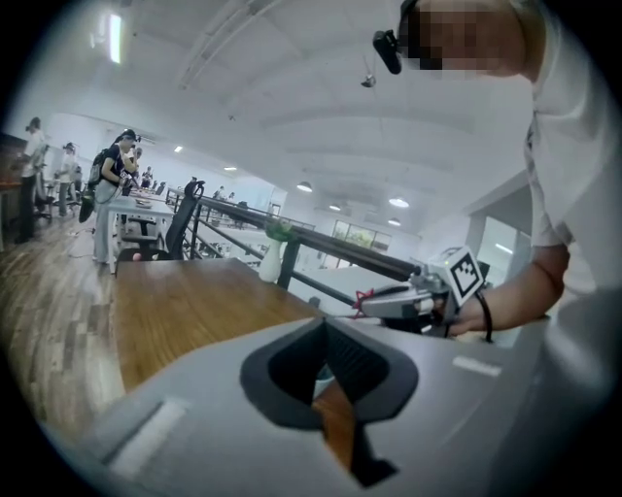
Question: Range to point <296, 115>?
A. 1.45 metres
B. 2.95 metres
Answer: B. 2.95 metres

Question: Depth-wise, which is further back, point <411, 296> or point <350, 119>?
A. point <350, 119>
B. point <411, 296>
Answer: A. point <350, 119>

Question: Point <400, 124> is it farther from camera than point <405, 301>?
A. Yes
B. No
Answer: A. Yes

Question: Point <286, 125> is how far from point <350, 119>?
A. 1.88 metres
B. 1.20 metres
Answer: A. 1.88 metres

